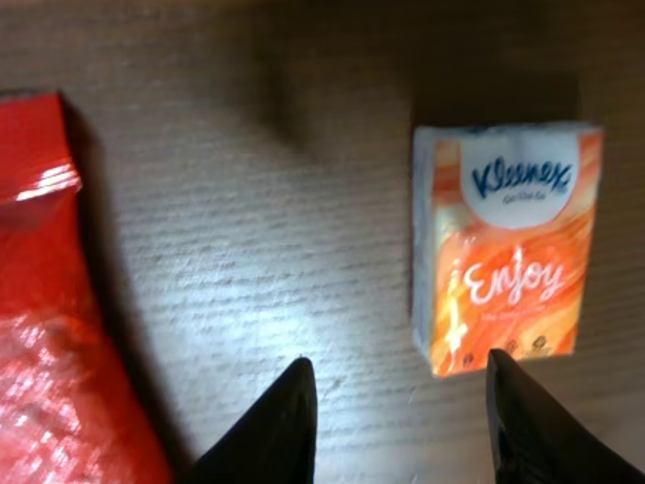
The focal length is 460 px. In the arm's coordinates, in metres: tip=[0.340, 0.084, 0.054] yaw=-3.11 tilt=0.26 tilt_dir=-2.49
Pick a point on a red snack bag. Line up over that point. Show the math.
Red snack bag: pixel (42, 414)
Where the gripper would land: (350, 275)
Gap right in the image ~ -0.086 m
Gap up in the image ~ -0.021 m
Image right, in the arm's axes = (cos(yaw), sin(yaw)) = (cos(-3.11), sin(-3.11)) = (-1.000, -0.032)
Image up, in the arm's axes = (-sin(yaw), cos(yaw)) = (0.032, -1.000)
Move = gap right * image right + gap up * image up = -0.086 * (-1.000, -0.032) + (-0.021) * (0.032, -1.000) = (0.085, 0.024) m
Target = tip + move = (0.340, 0.084) + (0.085, 0.024) = (0.425, 0.108) m
Length of the move = sqrt(0.085**2 + 0.024**2) = 0.088 m
Lined up already (within 0.02 m)? 0.088 >= 0.02, so no
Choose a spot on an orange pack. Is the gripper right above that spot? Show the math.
Orange pack: pixel (506, 178)
Where the gripper would land: (350, 275)
Gap right in the image ~ 0.038 m
Gap up in the image ~ 0.039 m
Image right, in the arm's axes = (cos(yaw), sin(yaw)) = (cos(-3.11), sin(-3.11)) = (-1.000, -0.032)
Image up, in the arm's axes = (-sin(yaw), cos(yaw)) = (0.032, -1.000)
Move = gap right * image right + gap up * image up = 0.038 * (-1.000, -0.032) + 0.039 * (0.032, -1.000) = (-0.037, -0.040) m
Target = tip + move = (0.340, 0.084) + (-0.037, -0.040) = (0.303, 0.044) m
Length of the move = sqrt((-0.037)**2 + (-0.040)**2) = 0.054 m
Lined up (within 0.02 m)? 0.054 >= 0.02, so no
